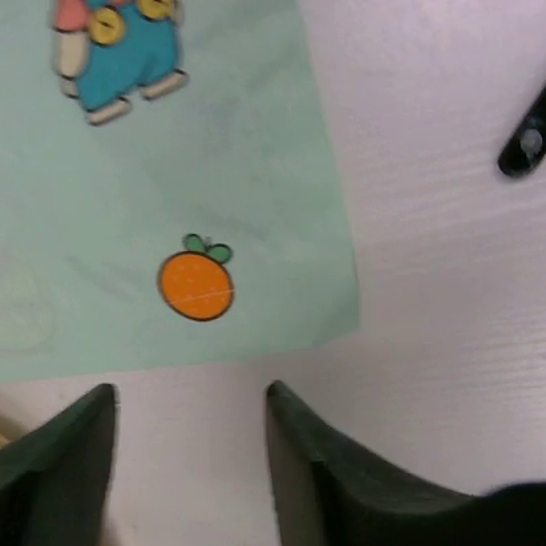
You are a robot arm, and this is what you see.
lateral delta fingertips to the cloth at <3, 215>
0.10 m left.
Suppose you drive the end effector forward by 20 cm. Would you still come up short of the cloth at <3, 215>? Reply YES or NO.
NO.
